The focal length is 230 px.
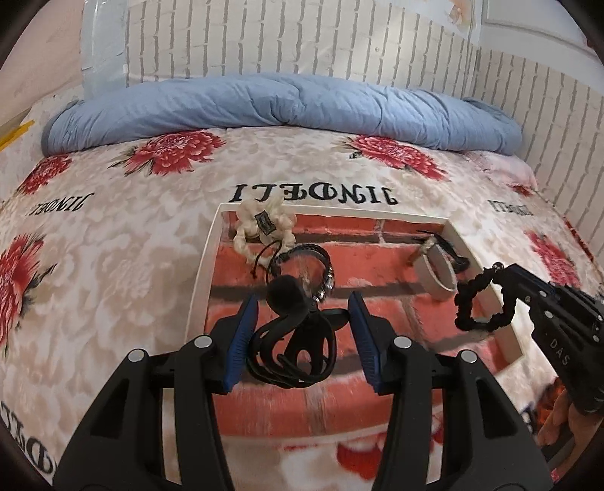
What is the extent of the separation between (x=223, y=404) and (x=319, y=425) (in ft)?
0.243

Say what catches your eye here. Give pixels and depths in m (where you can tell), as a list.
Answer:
- white-rimmed tray (202, 287): 0.190 m
- cream knotted hair tie (261, 227)
- pale band (438, 270)
- black hair clip (291, 340)
- dark braided bracelet (321, 264)

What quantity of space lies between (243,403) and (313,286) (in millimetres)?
127

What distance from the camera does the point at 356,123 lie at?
0.617m

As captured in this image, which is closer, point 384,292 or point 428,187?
point 384,292

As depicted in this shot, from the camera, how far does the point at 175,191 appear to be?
13.26 inches

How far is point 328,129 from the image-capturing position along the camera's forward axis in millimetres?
632

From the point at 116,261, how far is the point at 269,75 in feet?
2.378

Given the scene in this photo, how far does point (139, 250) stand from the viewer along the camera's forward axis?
0.237 metres

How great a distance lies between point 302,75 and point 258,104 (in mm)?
255

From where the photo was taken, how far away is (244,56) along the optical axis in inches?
29.58

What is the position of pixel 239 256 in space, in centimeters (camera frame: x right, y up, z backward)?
(-6.8, -1.7, -24.8)

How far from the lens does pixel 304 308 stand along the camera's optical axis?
99 millimetres

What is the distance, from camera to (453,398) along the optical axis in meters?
0.050

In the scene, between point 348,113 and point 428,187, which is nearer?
point 428,187

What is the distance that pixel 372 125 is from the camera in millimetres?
621

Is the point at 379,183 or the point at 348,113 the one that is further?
the point at 348,113

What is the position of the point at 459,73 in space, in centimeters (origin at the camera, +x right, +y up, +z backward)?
(88.7, 93.9, -82.8)
